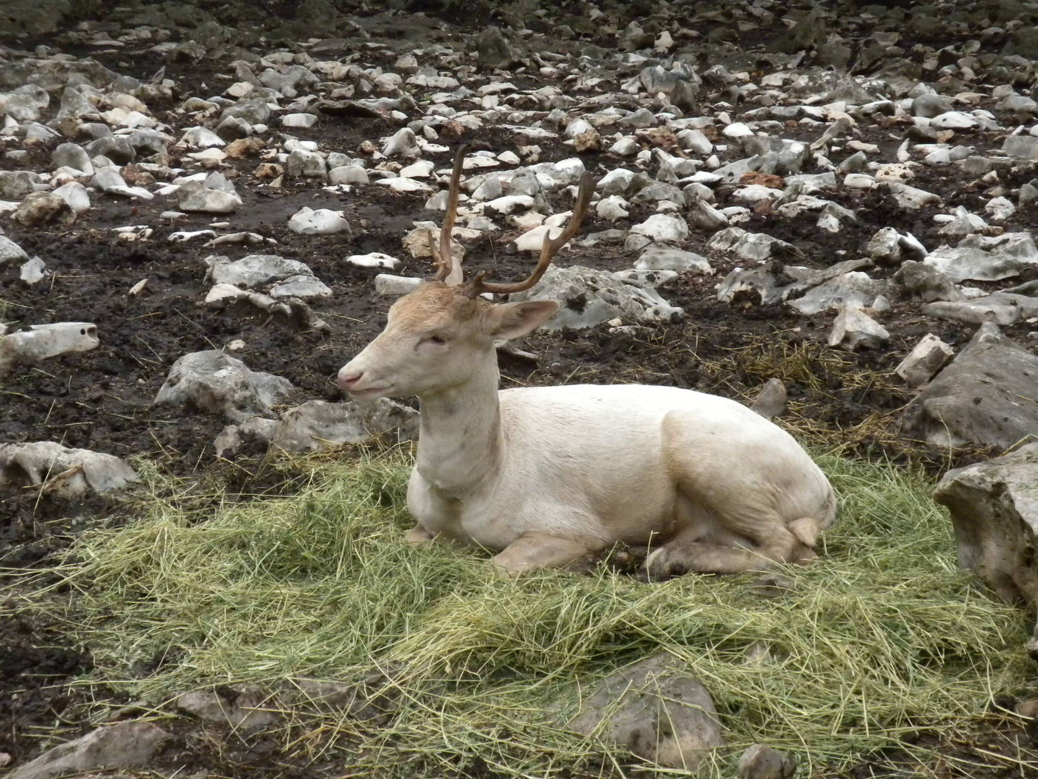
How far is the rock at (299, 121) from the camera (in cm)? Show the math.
Endpoints: (280, 120), (317, 120)
True size: about 20.6 cm
Apparent size = 317 - 280 = 37 px
Focal length: about 2150 px
Depth = focal length * true size / apparent size = 2150 * 20.6 / 37 = 1197.0 cm
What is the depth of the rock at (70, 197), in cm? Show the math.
Endpoints: (62, 185), (90, 208)
True size: about 15.7 cm
Apparent size = sqrt((90 - 62)^2 + (208 - 185)^2) = 36 px
Depth = focal length * true size / apparent size = 2150 * 15.7 / 36 = 937.6 cm
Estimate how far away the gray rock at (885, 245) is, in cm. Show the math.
Endpoints: (885, 227), (885, 264)
True size: about 13.6 cm
Apparent size = 264 - 227 = 37 px
Depth = focal length * true size / apparent size = 2150 * 13.6 / 37 = 790.3 cm
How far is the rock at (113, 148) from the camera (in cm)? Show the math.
Endpoints: (88, 144), (135, 156)
True size: about 24.3 cm
Apparent size = sqrt((135 - 88)^2 + (156 - 144)^2) = 49 px
Depth = focal length * true size / apparent size = 2150 * 24.3 / 49 = 1066.2 cm
